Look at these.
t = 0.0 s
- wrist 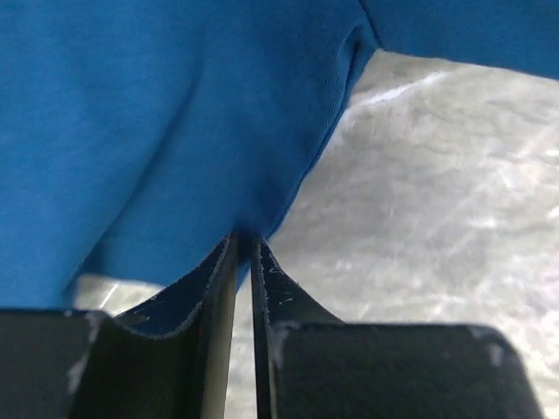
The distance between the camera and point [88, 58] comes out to 123 mm.
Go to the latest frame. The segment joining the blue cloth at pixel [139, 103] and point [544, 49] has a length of 129 mm.
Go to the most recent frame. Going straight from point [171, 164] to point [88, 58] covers 44 mm.
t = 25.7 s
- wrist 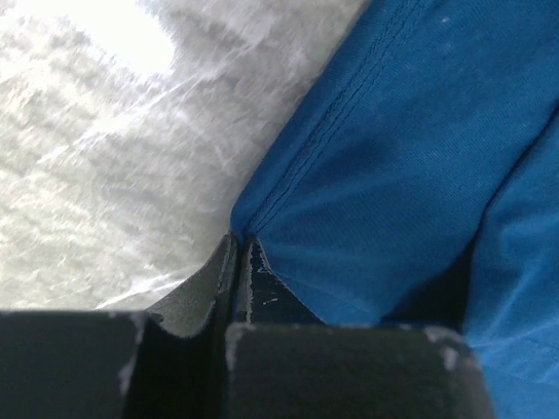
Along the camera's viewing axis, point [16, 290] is 161 mm out.
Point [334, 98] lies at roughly 121 mm from the camera.
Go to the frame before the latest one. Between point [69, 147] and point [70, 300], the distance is 73 mm.
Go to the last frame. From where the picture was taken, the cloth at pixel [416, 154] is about 135 mm away.
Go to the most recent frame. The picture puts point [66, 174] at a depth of 132 mm.
